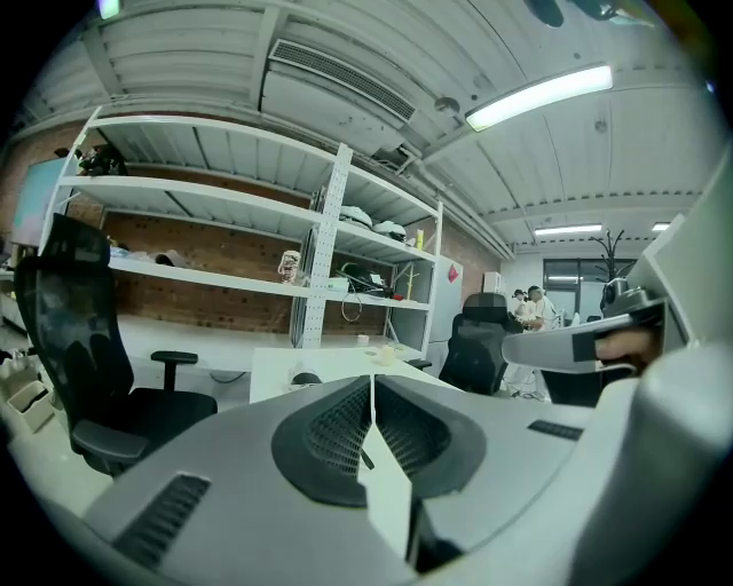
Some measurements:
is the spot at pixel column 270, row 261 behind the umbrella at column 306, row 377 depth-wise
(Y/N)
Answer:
Y
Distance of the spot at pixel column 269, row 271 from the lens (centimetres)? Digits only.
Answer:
133.8
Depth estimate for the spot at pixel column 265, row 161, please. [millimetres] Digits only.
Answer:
942
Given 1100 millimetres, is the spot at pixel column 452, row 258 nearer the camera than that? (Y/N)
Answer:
N
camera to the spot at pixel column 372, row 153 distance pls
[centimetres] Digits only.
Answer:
157.3
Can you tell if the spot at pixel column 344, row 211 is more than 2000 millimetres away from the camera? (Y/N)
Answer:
N
